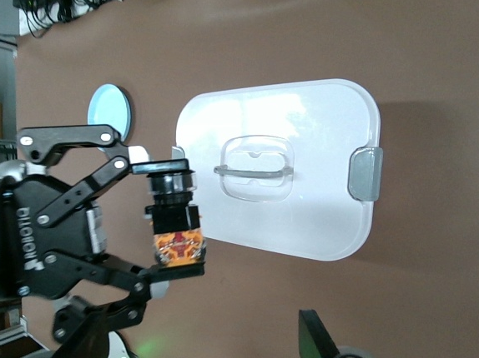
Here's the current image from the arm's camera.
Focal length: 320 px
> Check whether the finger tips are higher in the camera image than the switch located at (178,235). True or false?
false
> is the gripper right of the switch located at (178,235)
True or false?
true
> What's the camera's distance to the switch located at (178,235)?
approximately 22.2 centimetres
